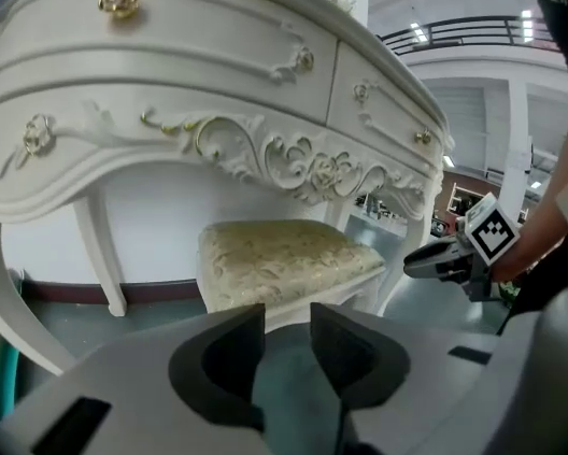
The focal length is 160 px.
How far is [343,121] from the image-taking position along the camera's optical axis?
0.152 metres

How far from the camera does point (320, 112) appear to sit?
0.137 meters

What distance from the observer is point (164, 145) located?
9.8 cm

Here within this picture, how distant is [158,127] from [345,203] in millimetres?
672

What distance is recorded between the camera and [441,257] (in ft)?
0.636

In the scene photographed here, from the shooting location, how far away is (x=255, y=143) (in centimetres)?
12.0

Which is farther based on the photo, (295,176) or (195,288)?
(195,288)

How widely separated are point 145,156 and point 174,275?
0.628 metres

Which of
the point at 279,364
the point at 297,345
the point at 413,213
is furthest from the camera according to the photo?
the point at 297,345

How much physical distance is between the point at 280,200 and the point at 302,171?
488 millimetres

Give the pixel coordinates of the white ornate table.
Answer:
[161, 71]

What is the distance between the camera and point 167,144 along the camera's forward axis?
0.099m

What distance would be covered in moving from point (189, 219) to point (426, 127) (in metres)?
0.669

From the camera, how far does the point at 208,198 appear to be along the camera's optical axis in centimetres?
50.5

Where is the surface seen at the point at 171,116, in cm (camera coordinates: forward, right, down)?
(9.3, -8.3, -8.1)

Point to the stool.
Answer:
(286, 257)

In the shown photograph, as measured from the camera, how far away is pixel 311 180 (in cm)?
15.4

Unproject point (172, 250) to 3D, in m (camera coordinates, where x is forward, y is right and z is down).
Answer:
(0.523, -0.402, 0.081)

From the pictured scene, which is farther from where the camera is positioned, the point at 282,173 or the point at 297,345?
the point at 297,345
